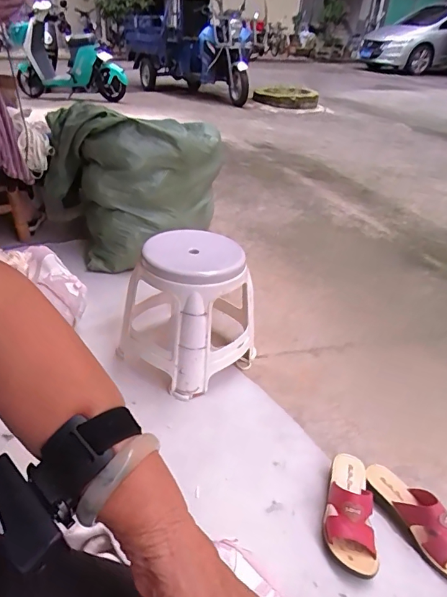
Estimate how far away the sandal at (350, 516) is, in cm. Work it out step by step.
Edge pixels: (346, 453), (356, 575)
Real size: about 22.1 cm
Size in pixels = sqrt((356 - 346)^2 + (575 - 453)^2) = 122 px
Focal length: about 430 px
Distance = focal length * real size / size in pixels = 430 * 22.1 / 122 = 77.9 cm
